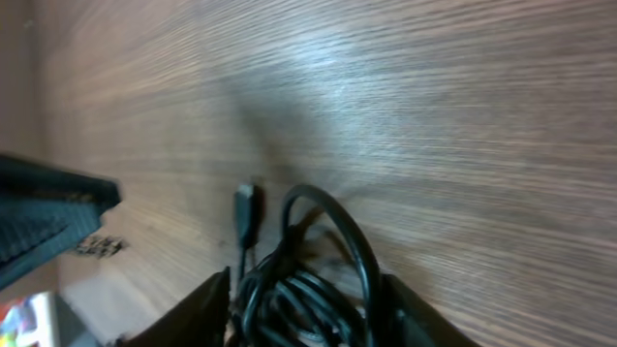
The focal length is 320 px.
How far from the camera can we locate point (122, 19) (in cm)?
35.1

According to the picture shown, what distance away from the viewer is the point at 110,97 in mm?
400

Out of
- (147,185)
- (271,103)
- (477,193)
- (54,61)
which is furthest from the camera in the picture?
(54,61)

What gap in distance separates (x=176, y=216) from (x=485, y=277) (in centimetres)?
27.6

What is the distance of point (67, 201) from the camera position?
6.21 inches

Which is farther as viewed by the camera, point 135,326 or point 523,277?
point 135,326

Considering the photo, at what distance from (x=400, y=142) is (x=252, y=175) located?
117 mm

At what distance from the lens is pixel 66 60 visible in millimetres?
512

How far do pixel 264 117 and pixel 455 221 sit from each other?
0.446ft

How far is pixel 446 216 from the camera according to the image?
14.6 centimetres

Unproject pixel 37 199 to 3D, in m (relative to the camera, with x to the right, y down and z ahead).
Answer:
(-0.133, 0.013, 0.152)

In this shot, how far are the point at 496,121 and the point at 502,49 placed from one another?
0.028m

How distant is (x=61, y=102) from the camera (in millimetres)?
556

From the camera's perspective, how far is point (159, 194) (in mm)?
335

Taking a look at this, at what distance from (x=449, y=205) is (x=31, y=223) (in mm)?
201

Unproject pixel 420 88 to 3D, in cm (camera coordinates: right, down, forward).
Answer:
(5.2, -4.0, 14.7)

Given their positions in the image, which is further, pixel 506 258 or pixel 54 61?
pixel 54 61

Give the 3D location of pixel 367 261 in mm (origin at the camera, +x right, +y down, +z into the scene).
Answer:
(17, 25, 88)

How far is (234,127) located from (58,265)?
0.760 meters

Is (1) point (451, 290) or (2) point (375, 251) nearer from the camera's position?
(1) point (451, 290)

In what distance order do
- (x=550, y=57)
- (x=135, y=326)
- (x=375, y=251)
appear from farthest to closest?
1. (x=135, y=326)
2. (x=375, y=251)
3. (x=550, y=57)

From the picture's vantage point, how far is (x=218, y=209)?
0.265m

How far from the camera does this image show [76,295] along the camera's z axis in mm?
640
